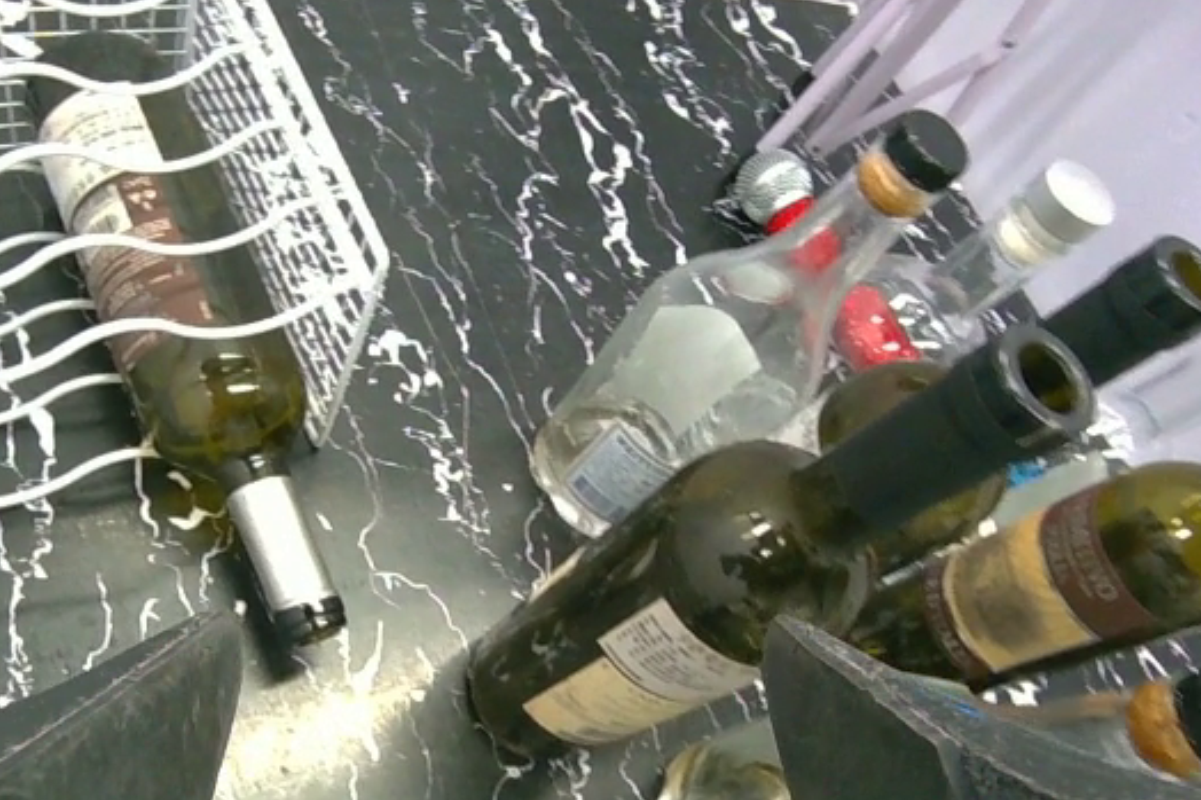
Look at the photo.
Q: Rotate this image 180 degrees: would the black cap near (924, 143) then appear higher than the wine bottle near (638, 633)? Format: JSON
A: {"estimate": "no"}
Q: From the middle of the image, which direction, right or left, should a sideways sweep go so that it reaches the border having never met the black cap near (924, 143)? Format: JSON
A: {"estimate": "left"}
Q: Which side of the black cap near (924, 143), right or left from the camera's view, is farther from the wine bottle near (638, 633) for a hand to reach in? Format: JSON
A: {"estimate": "right"}
